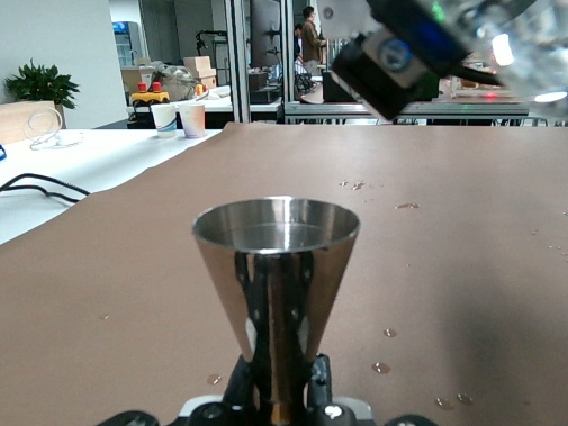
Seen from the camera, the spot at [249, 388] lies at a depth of 13.5 cm.
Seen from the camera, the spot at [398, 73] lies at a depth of 22.0 cm.
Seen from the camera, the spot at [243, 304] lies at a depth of 11.0 cm.
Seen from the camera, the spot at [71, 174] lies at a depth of 86.1 cm.
